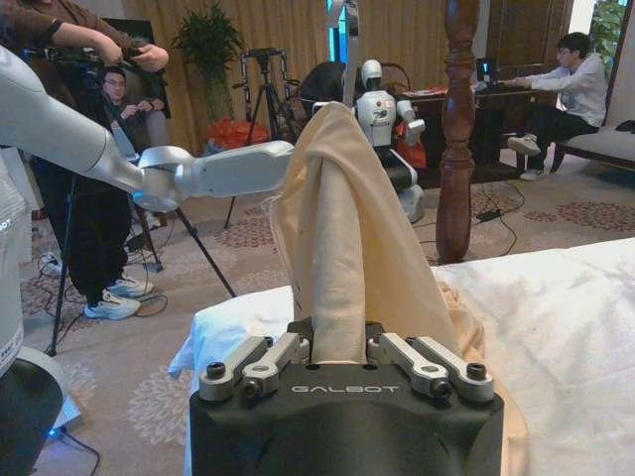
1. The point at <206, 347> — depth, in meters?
0.761 meters
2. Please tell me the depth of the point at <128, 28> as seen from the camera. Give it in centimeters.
348.5 centimeters
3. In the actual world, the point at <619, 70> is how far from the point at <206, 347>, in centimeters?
474.6 centimeters
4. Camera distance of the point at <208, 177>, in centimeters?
69.0 centimeters
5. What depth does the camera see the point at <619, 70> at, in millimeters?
3743 millimeters
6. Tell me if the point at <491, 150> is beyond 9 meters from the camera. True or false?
false
